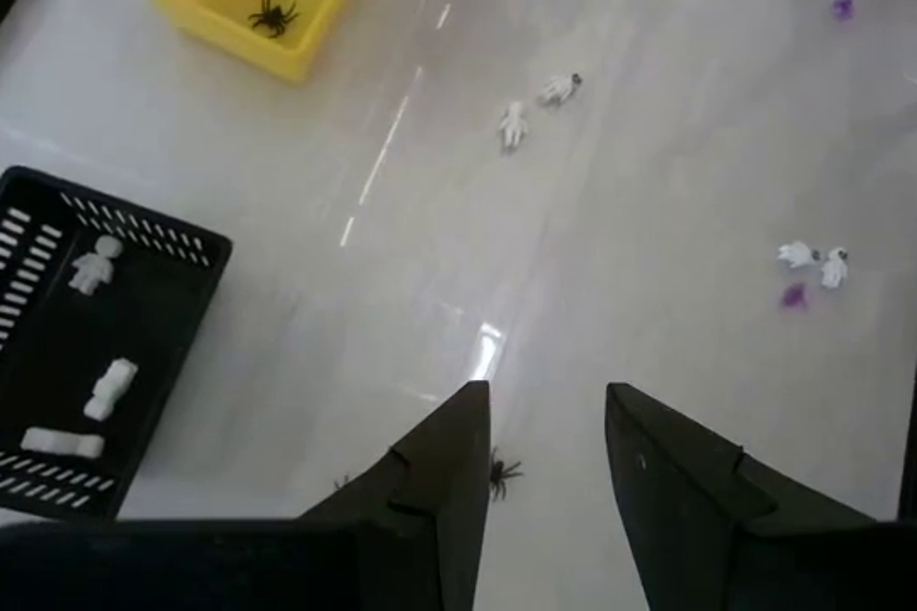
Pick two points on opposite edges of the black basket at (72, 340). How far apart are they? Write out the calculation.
Physical size: about 15.5 cm
Opposite edges: (1, 507), (113, 197)
Size in pixels = sqrt((113 - 1)^2 + (507 - 197)^2) = 330 px
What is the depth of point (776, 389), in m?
0.430
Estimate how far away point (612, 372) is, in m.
0.397
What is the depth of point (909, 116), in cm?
51.2
